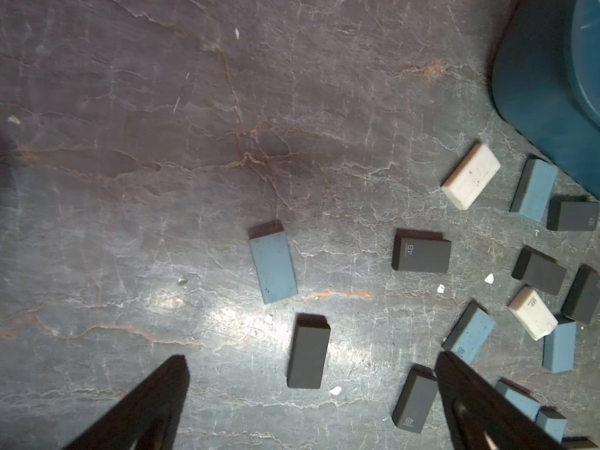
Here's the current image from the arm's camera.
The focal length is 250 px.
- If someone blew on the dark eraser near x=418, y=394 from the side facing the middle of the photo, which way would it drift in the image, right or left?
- right
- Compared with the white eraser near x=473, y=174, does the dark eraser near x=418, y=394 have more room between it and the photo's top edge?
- yes
